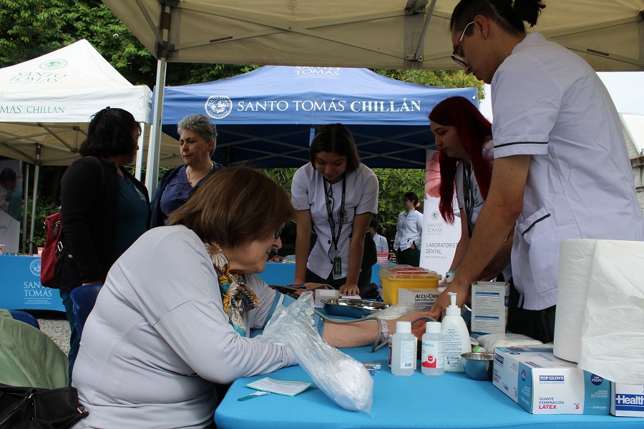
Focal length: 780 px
Please, the length of the paper towel roll at (572, 295)? Roughly is fine. Tell me briefly.
close to 0.2 m
How far is the floral scarf at (232, 289) from the white plastic bottle at (454, 337)? Roughly is fine. Tell me briefly.
Straight line: 0.5 m.
Which is of larger size, the cardboard box at (548, 382) or the white plastic bottle at (454, 337)? Tell me briefly.
Going with the cardboard box.
the cardboard box at (548, 382) or the floral scarf nearer to camera
Tell me briefly.
The cardboard box, it seems.
